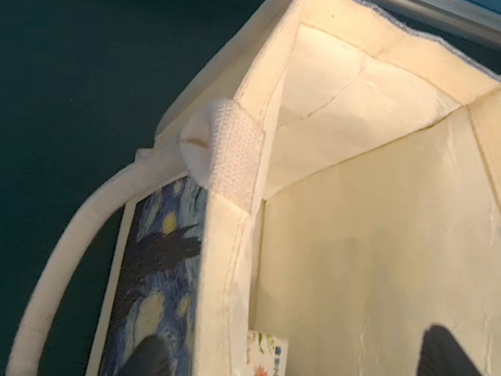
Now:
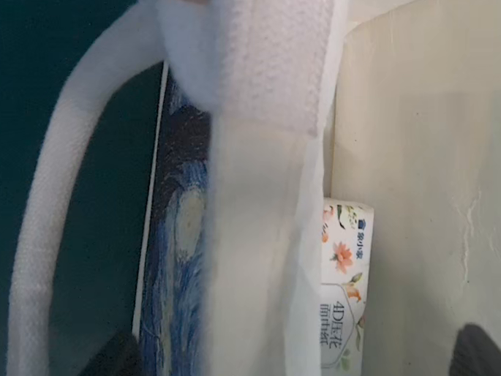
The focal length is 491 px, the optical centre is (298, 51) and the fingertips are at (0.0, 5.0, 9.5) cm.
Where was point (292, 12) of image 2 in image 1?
[243, 152]
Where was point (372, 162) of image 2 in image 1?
[288, 303]
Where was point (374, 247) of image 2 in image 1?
[288, 375]
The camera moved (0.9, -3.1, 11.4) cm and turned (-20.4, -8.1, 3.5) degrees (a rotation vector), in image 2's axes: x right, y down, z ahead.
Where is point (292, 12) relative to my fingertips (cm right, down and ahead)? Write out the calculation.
Same point in image 1: (243, 152)
Lens distortion: small, but non-square pixels can throw off triangulation
Estimated depth: about 7.9 cm
Right of the camera = (x - centre x) * depth / focal length = (292 - 298) * 7.9 / 491 = -0.1 cm
Down from the camera = (y - centre y) * depth / focal length = (12 - 51) * 7.9 / 491 = -0.6 cm
Offset = (right, down, depth) - fingertips = (-0.1, -0.6, 7.9) - (0.0, 5.0, 9.5) = (-0.1, -5.6, -1.6) cm
Would the fingertips close on that exact spot? no
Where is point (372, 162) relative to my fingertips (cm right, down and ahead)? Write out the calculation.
Same point in image 1: (288, 303)
Lens distortion: small, but non-square pixels can throw off triangulation
Estimated depth: about 33.8 cm
Right of the camera: about 5.1 cm
Down from the camera: about 7.1 cm
Offset = (right, down, depth) - fingertips = (5.1, 7.1, 33.8) - (0.0, 5.0, 9.5) = (5.1, 2.1, 24.3) cm
Would the fingertips close on that exact spot? no
